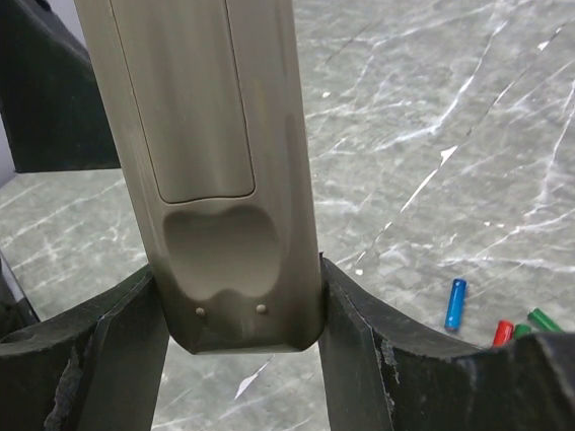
[request] Straight-line check: does the reddish battery at <506, 329> lie more than 0.6 m from the fingertips? Reply YES or NO.
[reply] NO
[request] Horizontally, is the blue battery at <458, 291> to the left or right of the gripper in the frame?
[reply] right
